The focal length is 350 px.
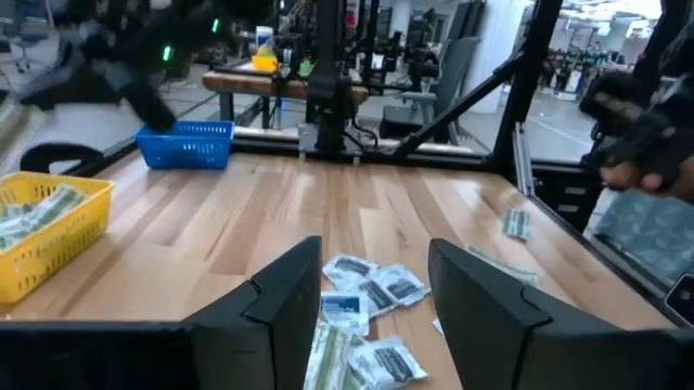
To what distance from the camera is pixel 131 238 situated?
1.339ft

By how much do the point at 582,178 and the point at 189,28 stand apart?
774mm

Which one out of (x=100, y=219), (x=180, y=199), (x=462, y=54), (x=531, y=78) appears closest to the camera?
(x=100, y=219)

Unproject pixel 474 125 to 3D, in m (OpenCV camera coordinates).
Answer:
(1.113, -0.659, 3.117)

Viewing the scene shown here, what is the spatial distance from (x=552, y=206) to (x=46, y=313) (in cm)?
84.7

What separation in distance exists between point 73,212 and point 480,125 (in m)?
3.167

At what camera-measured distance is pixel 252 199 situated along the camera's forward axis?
52.8 centimetres

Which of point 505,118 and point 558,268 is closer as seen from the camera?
point 558,268

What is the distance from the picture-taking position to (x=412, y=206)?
0.561m

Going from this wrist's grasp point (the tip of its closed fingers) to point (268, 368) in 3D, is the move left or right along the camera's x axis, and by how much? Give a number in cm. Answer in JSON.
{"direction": "left", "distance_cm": 2.3}

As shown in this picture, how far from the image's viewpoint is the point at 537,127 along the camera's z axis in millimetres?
3593

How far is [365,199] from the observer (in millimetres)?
566

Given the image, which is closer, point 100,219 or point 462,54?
point 100,219

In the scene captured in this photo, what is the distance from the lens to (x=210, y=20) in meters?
0.362

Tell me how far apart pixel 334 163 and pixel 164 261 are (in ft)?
1.301

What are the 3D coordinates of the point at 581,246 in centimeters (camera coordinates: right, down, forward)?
(33.2, 6.7, 49.7)

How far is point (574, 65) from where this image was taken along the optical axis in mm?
3879

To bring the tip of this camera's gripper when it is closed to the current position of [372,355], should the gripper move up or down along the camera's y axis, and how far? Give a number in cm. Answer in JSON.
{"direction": "down", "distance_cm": 10.9}

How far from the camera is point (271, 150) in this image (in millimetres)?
714

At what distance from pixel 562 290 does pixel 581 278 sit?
4.9 centimetres

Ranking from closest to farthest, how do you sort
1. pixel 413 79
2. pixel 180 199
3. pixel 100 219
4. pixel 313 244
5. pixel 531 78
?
pixel 313 244
pixel 100 219
pixel 180 199
pixel 531 78
pixel 413 79

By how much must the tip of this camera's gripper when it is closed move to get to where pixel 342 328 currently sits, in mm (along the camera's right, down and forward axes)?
(-16, 93, 196)

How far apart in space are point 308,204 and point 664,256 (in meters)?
2.226

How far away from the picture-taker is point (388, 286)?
1.207 ft

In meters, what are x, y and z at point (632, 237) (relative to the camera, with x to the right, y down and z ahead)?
(1.694, 0.230, 2.079)

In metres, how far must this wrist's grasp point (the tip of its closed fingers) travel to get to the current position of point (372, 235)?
0.360

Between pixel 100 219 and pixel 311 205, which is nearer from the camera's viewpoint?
pixel 100 219
